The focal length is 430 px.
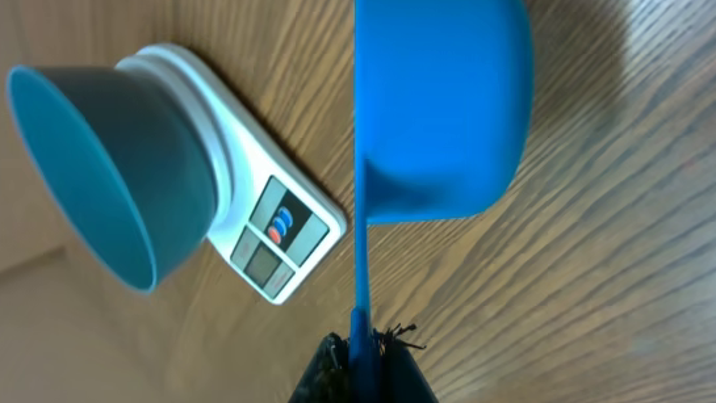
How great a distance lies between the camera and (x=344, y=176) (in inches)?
11.01

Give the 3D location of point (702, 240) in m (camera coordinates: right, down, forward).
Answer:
(0.140, 0.016, 0.165)

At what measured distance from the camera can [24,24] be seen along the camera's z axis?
506 millimetres

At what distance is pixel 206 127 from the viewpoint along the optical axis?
29.4cm

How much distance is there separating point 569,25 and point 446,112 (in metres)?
0.10

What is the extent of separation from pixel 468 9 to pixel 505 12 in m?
0.01

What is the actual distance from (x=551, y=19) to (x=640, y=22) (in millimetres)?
32

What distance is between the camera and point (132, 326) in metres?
0.81

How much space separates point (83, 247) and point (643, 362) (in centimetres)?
85.9

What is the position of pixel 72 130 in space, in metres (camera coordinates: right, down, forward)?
(-0.226, -0.056, 0.345)

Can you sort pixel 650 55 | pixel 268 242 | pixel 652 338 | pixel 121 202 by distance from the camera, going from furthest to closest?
pixel 121 202 → pixel 268 242 → pixel 652 338 → pixel 650 55

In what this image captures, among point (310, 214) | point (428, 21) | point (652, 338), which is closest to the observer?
point (428, 21)

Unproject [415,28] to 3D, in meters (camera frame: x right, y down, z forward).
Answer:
(0.014, -0.043, 0.105)

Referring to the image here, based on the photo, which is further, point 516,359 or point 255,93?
point 255,93

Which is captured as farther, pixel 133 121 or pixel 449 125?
pixel 133 121

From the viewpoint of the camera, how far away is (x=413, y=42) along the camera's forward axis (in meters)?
0.10

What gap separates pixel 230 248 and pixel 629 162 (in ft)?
1.03

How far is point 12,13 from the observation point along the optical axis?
1.679 feet

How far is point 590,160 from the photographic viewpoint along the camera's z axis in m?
0.18

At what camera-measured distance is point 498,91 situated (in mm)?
108

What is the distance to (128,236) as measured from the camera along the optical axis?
0.37 m

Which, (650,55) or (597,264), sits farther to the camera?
(597,264)

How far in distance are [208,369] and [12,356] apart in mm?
509
